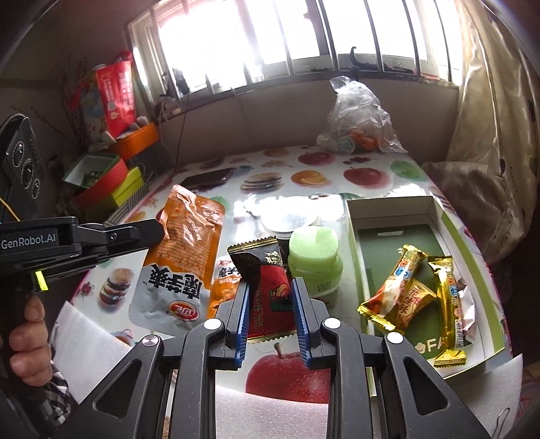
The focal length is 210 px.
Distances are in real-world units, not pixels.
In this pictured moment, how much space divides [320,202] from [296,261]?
0.614 ft

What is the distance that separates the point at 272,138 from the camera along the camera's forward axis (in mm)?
633

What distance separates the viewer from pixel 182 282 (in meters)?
0.129

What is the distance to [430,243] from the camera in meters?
0.221

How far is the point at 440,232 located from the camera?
0.224m

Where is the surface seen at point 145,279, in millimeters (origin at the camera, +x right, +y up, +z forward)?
(-81, -32, 116)

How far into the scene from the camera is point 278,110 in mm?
573

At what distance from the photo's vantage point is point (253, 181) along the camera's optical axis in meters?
0.466

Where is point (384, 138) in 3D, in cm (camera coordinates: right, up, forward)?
(26.9, 21.2, 39.6)

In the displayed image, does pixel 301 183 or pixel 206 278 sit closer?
pixel 206 278

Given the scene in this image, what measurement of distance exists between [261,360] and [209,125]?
0.702m

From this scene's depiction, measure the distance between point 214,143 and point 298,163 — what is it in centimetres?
34.5

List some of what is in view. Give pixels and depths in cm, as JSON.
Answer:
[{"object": "green-lidded jar", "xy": [314, 257], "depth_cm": 18.1}, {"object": "green box", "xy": [358, 209], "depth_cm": 27.9}]

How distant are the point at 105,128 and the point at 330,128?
0.734 metres

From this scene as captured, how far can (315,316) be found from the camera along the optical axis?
3.21 inches

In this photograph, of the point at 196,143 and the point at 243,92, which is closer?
the point at 243,92

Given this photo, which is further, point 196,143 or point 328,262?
point 196,143

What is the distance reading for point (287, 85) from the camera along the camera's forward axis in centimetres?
52.1
